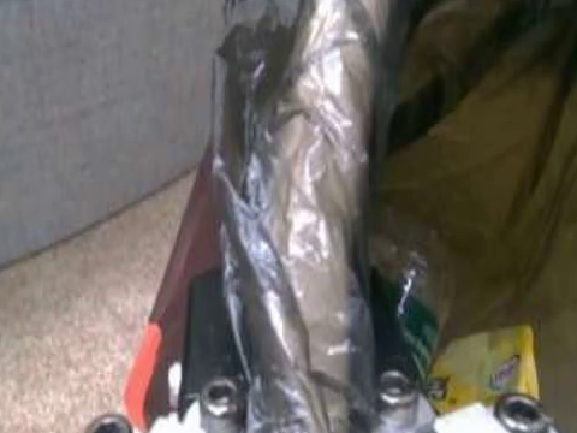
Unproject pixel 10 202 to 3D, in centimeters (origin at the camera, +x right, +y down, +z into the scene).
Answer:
(-20.3, -0.8, 41.3)

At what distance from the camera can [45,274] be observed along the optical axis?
0.436 meters

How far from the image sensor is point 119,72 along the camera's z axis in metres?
0.416

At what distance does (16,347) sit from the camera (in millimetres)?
396

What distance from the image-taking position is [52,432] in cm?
37.1

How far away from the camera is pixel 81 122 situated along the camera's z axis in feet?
1.374

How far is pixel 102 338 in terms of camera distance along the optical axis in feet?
1.364

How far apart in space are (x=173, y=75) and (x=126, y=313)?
0.140 meters

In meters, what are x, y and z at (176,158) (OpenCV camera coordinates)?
(-0.095, -0.037, 0.495)

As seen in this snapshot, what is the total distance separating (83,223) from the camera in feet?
1.512

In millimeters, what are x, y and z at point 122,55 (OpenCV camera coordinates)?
(-118, -85, 411)

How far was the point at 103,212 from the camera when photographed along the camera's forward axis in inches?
18.47

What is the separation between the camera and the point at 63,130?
41.5cm
